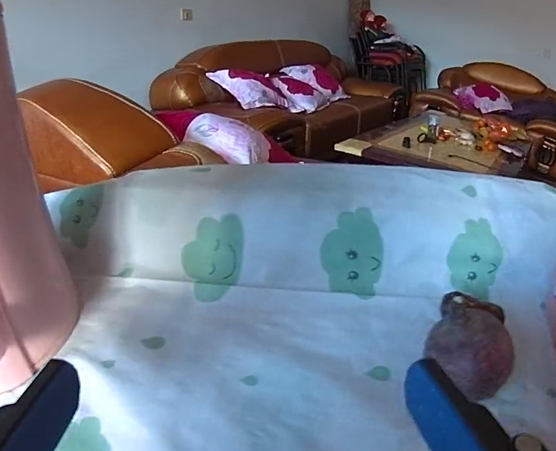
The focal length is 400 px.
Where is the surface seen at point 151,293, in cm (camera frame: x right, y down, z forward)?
(-8.7, 4.6, 25.5)

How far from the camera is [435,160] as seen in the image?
1.545 m

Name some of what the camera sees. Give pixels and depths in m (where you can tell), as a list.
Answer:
- smaller dark fruit (474, 307)
- purple fruit (471, 355): 0.161 m

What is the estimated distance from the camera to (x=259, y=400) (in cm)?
18.3

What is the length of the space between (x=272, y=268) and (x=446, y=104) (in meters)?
3.442

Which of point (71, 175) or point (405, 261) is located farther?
point (71, 175)

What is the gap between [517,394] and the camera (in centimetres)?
17.8

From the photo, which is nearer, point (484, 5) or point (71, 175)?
point (71, 175)

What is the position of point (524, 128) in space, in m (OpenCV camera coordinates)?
(2.081, -0.836, 2.748)

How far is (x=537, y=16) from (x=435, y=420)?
4599 mm

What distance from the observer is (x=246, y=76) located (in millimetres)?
2326

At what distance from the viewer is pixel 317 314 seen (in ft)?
0.796

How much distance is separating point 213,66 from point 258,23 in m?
0.934

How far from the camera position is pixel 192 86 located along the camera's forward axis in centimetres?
230.4

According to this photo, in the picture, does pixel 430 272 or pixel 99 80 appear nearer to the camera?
pixel 430 272

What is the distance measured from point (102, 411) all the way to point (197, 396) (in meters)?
0.051

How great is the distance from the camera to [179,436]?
0.161m

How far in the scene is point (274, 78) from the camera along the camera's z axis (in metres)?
2.593
